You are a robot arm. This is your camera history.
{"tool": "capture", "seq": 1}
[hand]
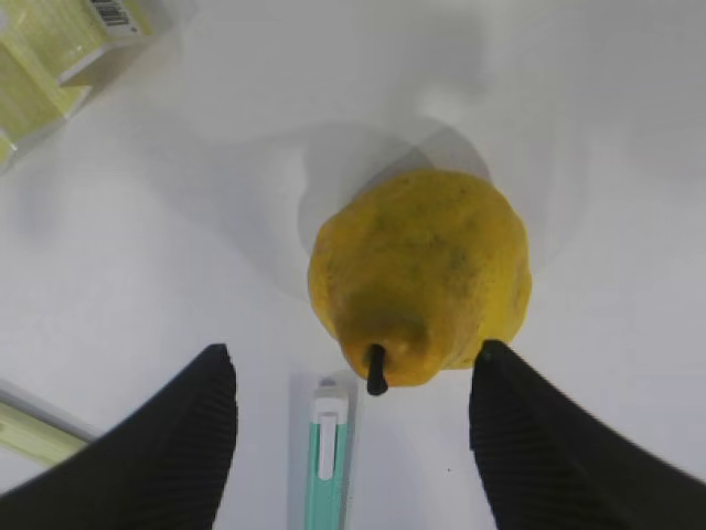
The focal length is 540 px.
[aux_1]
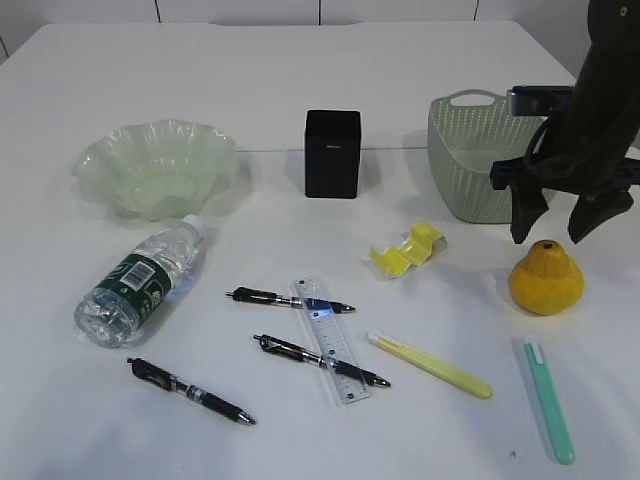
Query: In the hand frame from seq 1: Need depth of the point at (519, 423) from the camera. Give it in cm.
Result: 9.1 centimetres from the camera.
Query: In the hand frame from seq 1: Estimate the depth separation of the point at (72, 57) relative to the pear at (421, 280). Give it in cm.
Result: The point at (72, 57) sits 2.3 centimetres further back.
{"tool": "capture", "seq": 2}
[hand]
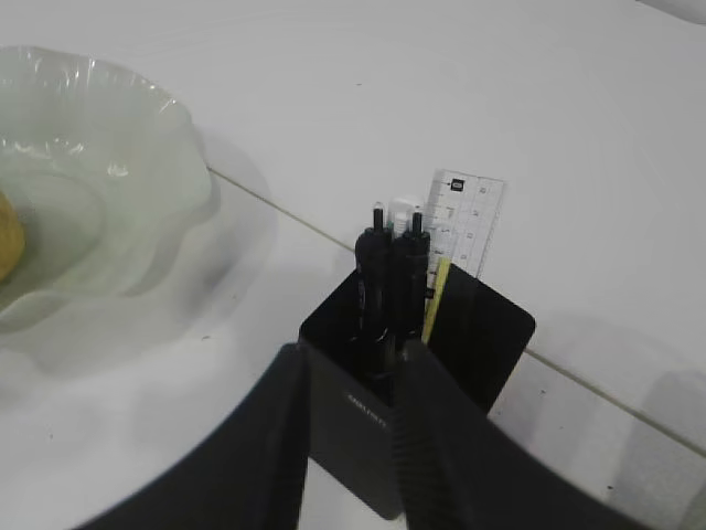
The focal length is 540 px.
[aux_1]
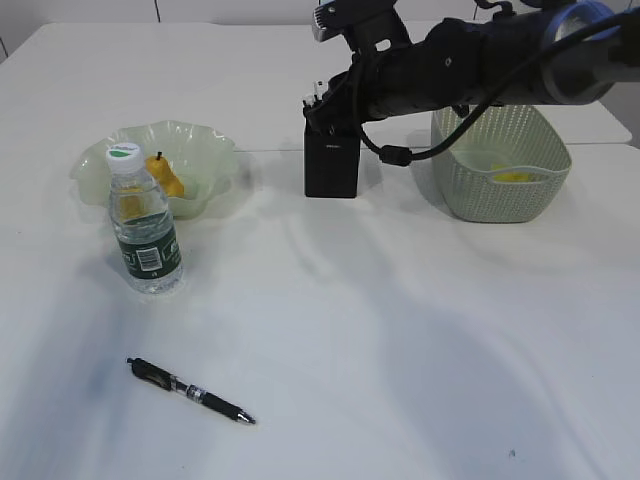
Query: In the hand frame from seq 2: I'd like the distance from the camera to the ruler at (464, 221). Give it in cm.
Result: That's 22.8 centimetres.
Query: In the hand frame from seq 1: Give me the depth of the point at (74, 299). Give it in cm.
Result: 22.1 centimetres.
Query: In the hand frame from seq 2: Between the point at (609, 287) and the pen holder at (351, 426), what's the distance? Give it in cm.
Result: About 25.0 centimetres, straight-line.
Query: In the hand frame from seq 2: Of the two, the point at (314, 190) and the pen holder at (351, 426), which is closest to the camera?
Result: The pen holder at (351, 426) is nearer.
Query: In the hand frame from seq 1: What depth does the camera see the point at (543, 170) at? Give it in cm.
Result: About 20.7 centimetres from the camera.
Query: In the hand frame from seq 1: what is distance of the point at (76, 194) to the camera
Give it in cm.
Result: Roughly 21.0 centimetres from the viewpoint.
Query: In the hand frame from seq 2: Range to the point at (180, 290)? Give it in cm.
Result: It's roughly 33.0 centimetres from the lens.
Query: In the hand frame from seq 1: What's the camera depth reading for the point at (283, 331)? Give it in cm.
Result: It's 22.5 centimetres away.
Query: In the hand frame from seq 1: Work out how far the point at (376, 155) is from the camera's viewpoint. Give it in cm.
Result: Looks like 20.6 centimetres.
